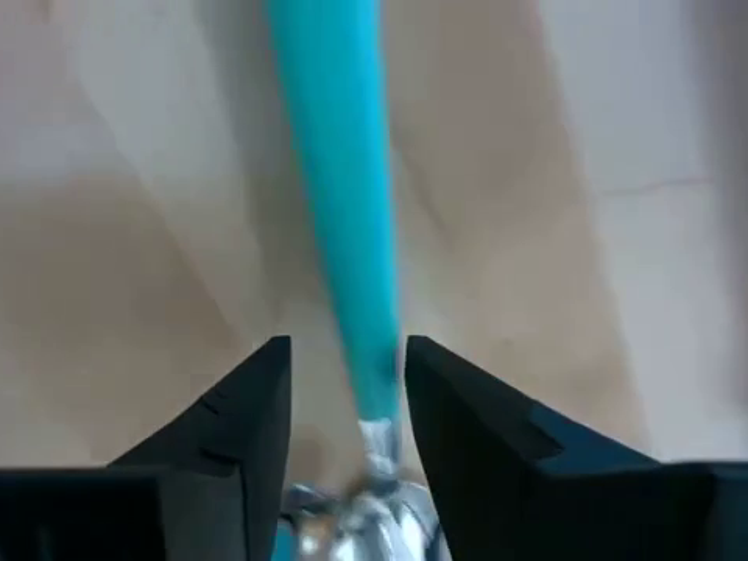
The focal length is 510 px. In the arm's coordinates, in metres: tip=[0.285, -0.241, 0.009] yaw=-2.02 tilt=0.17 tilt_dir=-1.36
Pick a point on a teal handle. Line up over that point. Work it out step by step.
Teal handle: at (326, 30)
Where the gripper would land: (353, 351)
Offset right in the image ≈ -0.008 m
Offset up in the image ≈ 0.066 m
Image right, in the arm's axes = (cos(yaw), sin(yaw)) = (cos(-2.02), sin(-2.02)) = (-0.434, -0.901)
Image up, in the arm's axes = (-sin(yaw), cos(yaw)) = (0.901, -0.434)
Move = offset right × image right + offset up × image up = -0.008 × (-0.434, -0.901) + 0.066 × (0.901, -0.434) = (0.063, -0.021) m
Goal = tip + move = (0.285, -0.241) + (0.063, -0.021) = (0.348, -0.262) m
Length of the move = √(0.063² + (-0.021)²) = 0.066 m
Lined up to begin with (within 0.02 m)? 0.066 ≥ 0.02, so no
